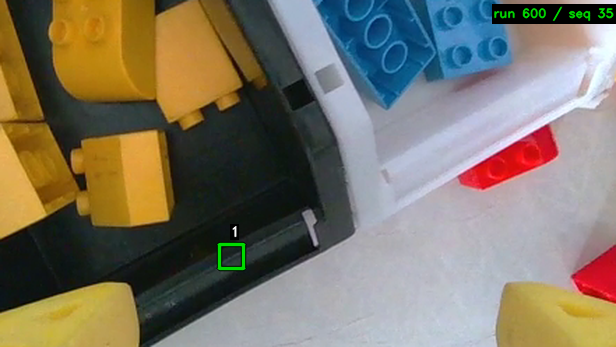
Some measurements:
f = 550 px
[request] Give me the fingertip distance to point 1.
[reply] ~10cm
